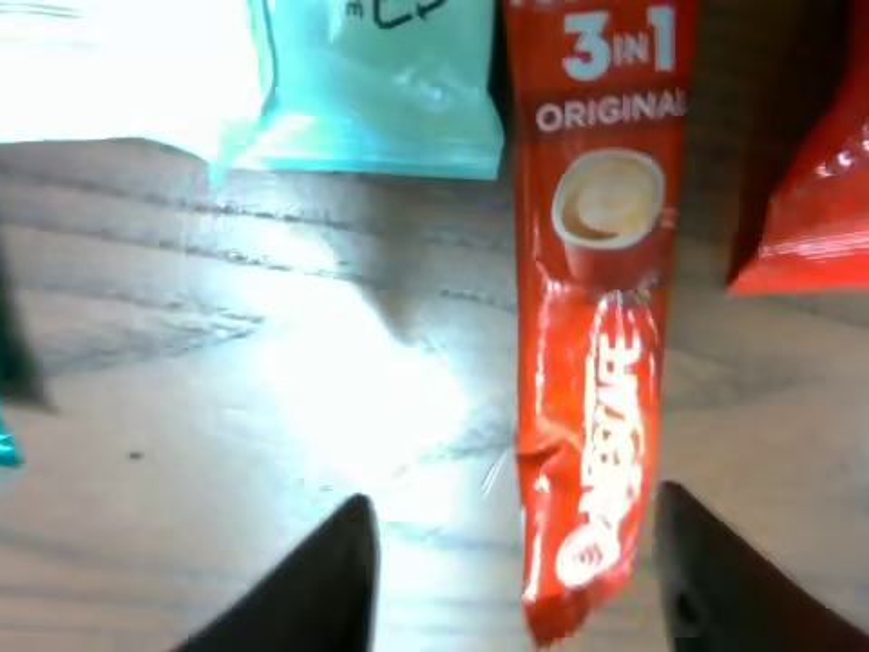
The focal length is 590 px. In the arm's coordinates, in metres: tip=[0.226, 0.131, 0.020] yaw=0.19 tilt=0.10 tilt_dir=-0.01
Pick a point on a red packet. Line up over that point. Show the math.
Red packet: pixel (601, 51)
Spot straight below the gripper: (485, 412)
Gap right in the picture ≈ 0.016 m
Gap up in the picture ≈ 0.071 m
Picture right, in the arm's axes = (cos(yaw), sin(yaw)) = (cos(0.19), sin(0.19)) = (0.982, 0.189)
Picture up, in the arm's axes = (-sin(yaw), cos(yaw)) = (-0.189, 0.982)
Move = gap right × picture right + gap up × picture up = 0.016 × (0.982, 0.189) + 0.071 × (-0.189, 0.982) = (0.002, 0.073) m
Goal = tip + move = (0.226, 0.131) + (0.002, 0.073) = (0.228, 0.204) m
Length of the move = √(0.002² + 0.073²) = 0.073 m
Lined up to begin with (within 0.02 m)? 0.073 ≥ 0.02, so no
